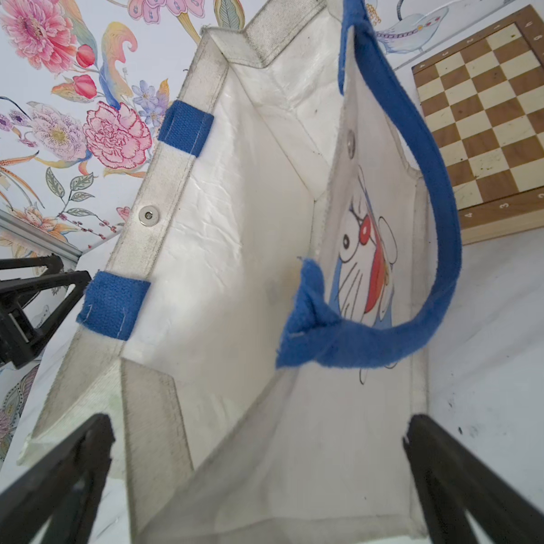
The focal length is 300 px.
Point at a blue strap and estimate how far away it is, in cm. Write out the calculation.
Pixel: (187, 123)
Endpoints: (164, 118), (207, 136)
Size in the image = sqrt((207 - 164)^2 + (136 - 118)^2) = 47 px
Actual size ≈ 3.6 cm
Depth = focal length * actual size / size in the image = 300 * 3.6 / 47 = 23.0 cm
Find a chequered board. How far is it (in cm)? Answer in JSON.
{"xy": [513, 142], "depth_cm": 27.6}
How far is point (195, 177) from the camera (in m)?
0.251
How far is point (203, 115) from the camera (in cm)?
25.2
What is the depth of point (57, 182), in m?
0.720
